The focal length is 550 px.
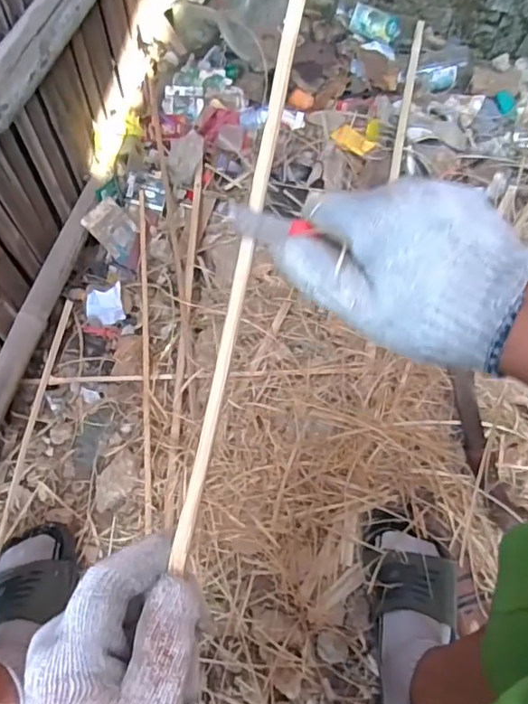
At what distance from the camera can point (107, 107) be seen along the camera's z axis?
3.432 ft

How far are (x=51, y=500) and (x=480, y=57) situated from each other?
1248mm

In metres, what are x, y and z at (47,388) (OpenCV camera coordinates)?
(-0.346, 0.058, 0.872)

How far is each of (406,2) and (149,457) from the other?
3.549 feet

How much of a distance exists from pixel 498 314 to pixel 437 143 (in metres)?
0.929

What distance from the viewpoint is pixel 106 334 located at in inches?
37.17

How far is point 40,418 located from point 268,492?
14.91 inches

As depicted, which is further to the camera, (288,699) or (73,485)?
(73,485)

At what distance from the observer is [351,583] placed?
2.470ft

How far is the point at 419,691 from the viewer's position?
0.587m

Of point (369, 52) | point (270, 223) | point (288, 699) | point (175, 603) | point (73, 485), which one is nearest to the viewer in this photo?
point (175, 603)

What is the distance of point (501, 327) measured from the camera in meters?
0.274

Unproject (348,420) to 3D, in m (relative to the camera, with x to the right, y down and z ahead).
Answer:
(0.122, 0.100, 0.803)

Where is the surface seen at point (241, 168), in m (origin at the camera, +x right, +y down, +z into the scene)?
(-0.042, -0.345, 1.045)

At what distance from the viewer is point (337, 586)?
2.467ft

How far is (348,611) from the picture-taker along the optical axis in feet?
2.435

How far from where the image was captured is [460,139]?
3.688 feet

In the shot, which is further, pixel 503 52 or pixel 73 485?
pixel 503 52

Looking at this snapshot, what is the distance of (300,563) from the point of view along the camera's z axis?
751 millimetres

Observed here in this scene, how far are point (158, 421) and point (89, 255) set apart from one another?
0.352 metres

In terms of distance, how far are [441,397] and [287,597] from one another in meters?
0.373

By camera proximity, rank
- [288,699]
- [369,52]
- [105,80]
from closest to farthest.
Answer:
[288,699] → [105,80] → [369,52]

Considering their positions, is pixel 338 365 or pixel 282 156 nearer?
pixel 338 365
